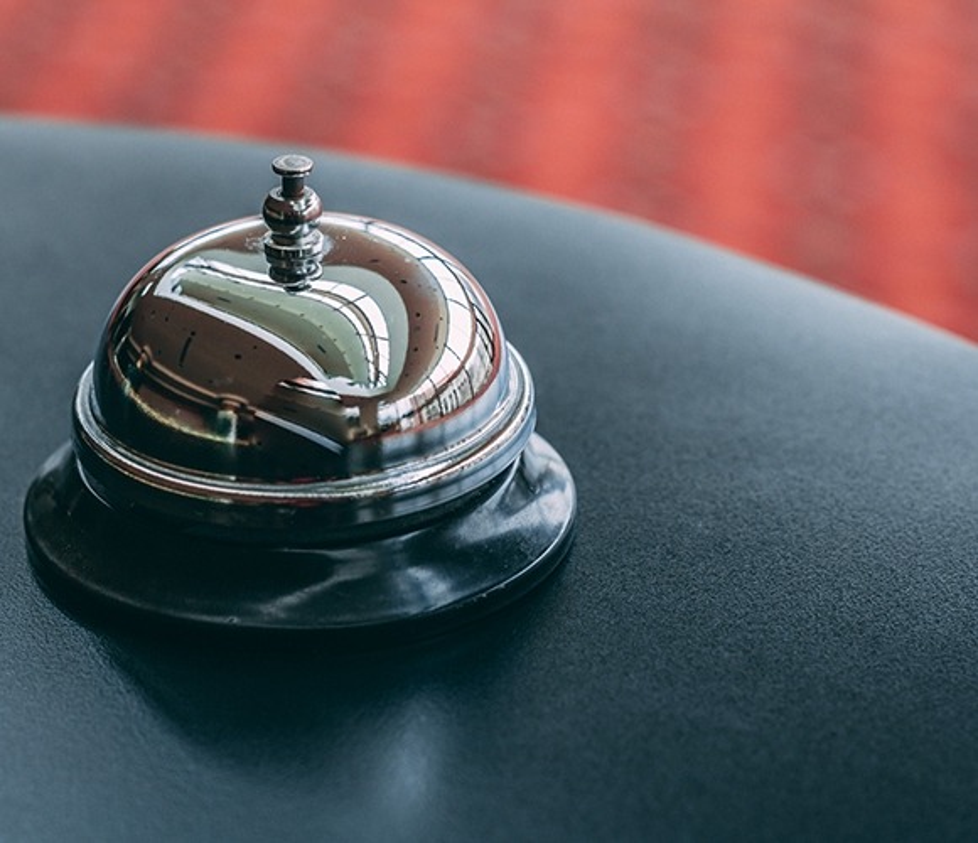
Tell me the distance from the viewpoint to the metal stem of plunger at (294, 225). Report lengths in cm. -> 33.0 centimeters.
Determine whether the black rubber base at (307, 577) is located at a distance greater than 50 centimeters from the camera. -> Nope.
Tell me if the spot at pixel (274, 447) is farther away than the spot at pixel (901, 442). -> Nope.
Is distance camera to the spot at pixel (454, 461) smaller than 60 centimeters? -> Yep.
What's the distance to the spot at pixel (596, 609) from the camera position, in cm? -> 34.2 centimeters.
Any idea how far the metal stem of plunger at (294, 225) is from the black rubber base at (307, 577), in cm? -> 5.5 centimeters.
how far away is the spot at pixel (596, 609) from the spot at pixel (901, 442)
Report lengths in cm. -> 8.0 centimeters.
